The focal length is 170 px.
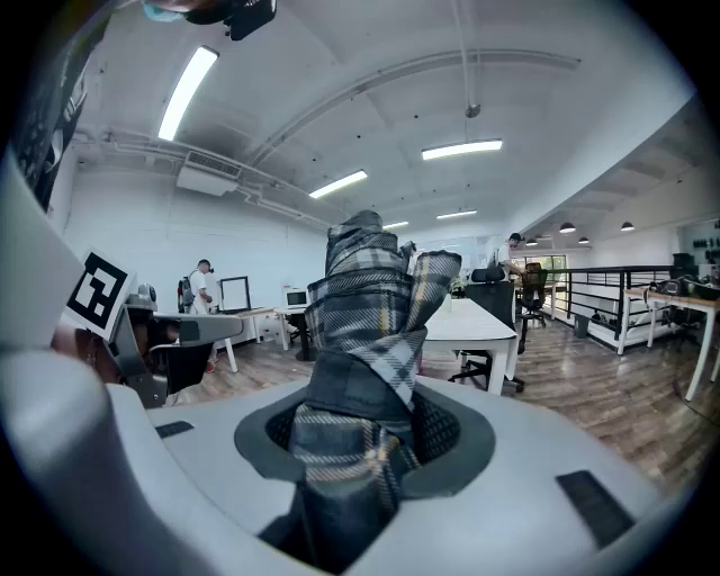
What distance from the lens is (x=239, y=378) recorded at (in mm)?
1853

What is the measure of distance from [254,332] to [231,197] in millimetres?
3094

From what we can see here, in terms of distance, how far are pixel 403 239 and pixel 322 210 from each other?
3614mm

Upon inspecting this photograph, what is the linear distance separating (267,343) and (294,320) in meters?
0.960

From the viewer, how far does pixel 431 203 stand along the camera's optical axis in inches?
234.58

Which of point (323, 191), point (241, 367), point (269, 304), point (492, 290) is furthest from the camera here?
point (269, 304)

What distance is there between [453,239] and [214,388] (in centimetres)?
789.8

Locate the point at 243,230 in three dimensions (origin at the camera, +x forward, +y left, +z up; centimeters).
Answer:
(331.4, 270.7, 139.1)

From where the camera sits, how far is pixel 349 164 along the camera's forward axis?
3.681 meters

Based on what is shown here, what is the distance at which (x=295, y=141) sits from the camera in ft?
8.603

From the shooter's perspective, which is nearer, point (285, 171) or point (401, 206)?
point (285, 171)

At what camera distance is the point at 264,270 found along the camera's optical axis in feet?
12.487

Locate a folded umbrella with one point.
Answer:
[369,321]

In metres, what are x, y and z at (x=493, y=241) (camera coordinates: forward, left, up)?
(5.498, -5.056, 1.918)

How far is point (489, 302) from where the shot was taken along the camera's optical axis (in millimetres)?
1641

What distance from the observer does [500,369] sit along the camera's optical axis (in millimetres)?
655

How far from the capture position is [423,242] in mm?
6777

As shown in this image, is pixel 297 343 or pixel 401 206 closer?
pixel 297 343
